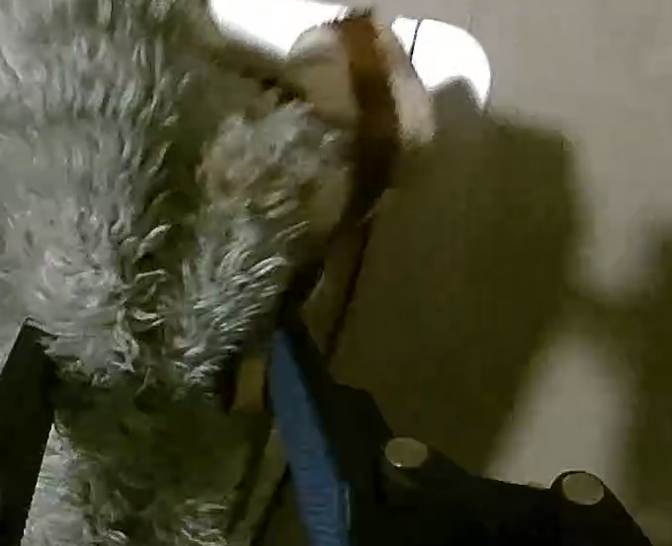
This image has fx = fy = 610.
How far back from the lens is pixel [94, 371]?
A. 8 in B. 6 in C. 4 in D. 3 in
C. 4 in
how far pixel [167, 257] from pixel [94, 371]
Round it.
1 in
Depth estimate for pixel [167, 257], please.
A. 6 in B. 4 in
B. 4 in
From the camera, how far is pixel [165, 366]?
A. 4 in B. 8 in C. 16 in
A. 4 in
What's the distance to pixel [216, 304] from the camera position?
A. 4 in B. 7 in
A. 4 in
So is pixel [66, 324] further from the camera than 9.1 in, would you say?
A. No B. Yes
A. No
Next, the distance between pixel [216, 304] and pixel [66, 324].
A. 1 in B. 2 in
A. 1 in
